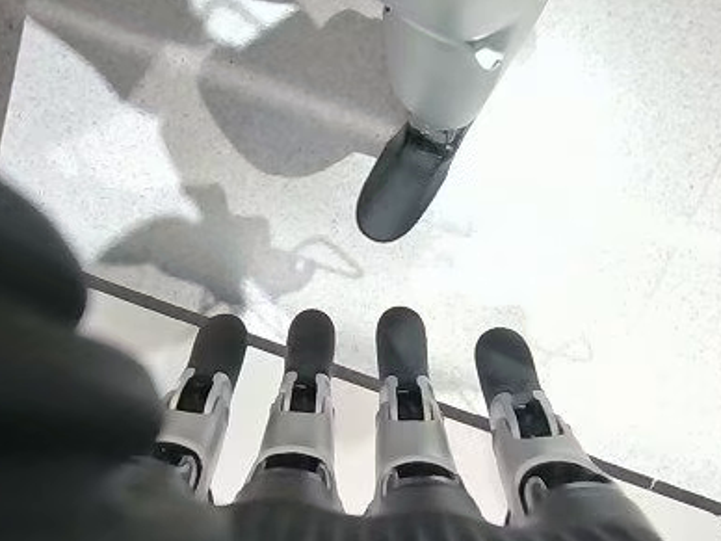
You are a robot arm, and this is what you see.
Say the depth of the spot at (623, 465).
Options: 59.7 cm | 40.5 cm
59.7 cm
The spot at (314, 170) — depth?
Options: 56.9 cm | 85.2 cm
56.9 cm
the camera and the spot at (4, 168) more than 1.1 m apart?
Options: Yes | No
No
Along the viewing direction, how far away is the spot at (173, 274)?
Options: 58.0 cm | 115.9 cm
58.0 cm
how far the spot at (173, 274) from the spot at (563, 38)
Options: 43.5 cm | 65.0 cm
43.5 cm
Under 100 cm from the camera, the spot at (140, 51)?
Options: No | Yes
Yes
